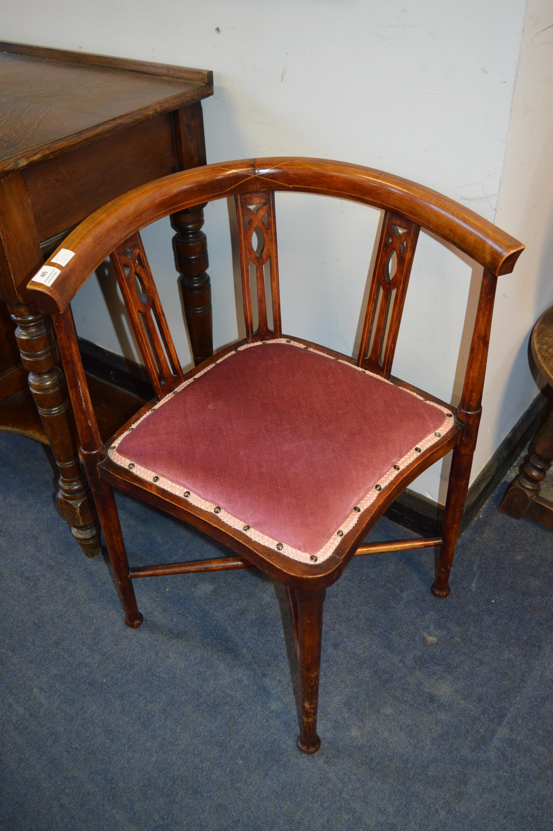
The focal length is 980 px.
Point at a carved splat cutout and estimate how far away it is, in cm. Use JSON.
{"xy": [388, 294], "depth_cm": 154.9}
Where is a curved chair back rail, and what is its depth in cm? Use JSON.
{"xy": [264, 180], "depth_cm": 153.7}
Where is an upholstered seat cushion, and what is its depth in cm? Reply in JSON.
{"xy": [284, 443], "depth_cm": 145.5}
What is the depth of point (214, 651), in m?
1.74
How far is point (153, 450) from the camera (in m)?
1.47
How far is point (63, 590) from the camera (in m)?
1.84
